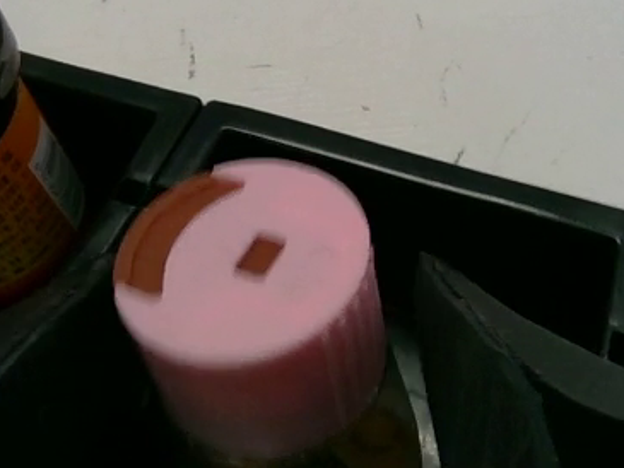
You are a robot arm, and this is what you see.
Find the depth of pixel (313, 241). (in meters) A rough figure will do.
0.12 meters
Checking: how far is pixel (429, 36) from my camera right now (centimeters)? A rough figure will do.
30 centimeters
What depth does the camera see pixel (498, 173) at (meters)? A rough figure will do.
0.26 meters
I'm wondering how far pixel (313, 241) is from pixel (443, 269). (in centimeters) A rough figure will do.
3 centimeters
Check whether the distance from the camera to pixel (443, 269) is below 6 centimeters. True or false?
false
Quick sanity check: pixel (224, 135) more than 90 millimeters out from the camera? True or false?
true
